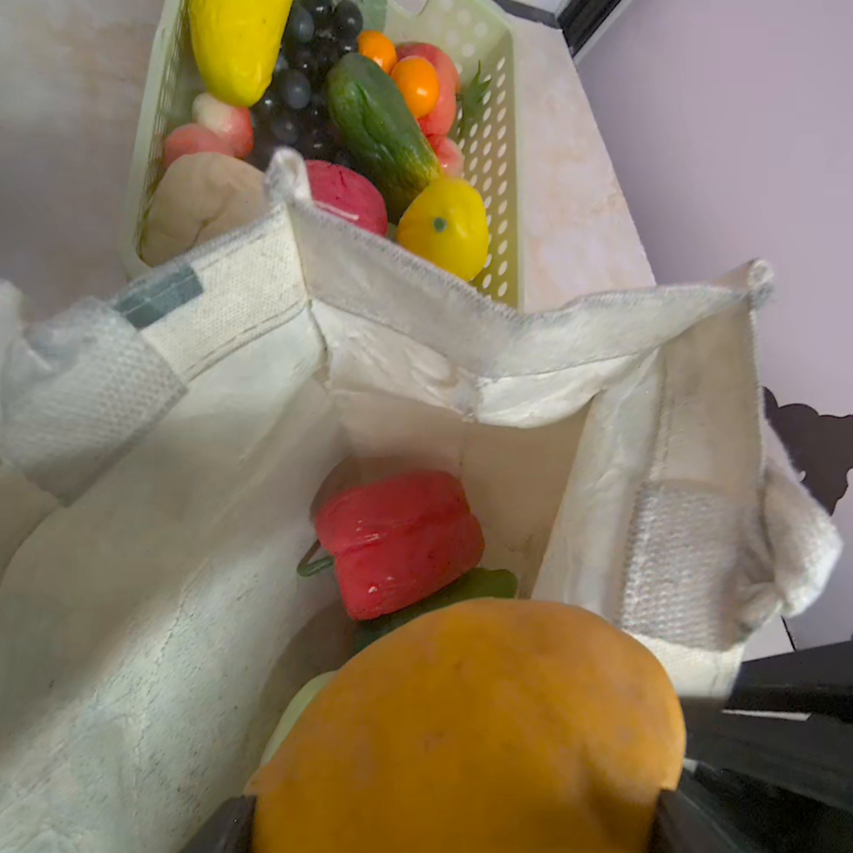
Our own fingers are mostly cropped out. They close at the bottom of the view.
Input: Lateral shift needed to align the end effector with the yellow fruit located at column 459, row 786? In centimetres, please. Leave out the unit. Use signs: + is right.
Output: 0.3
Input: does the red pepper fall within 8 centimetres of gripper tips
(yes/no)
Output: No
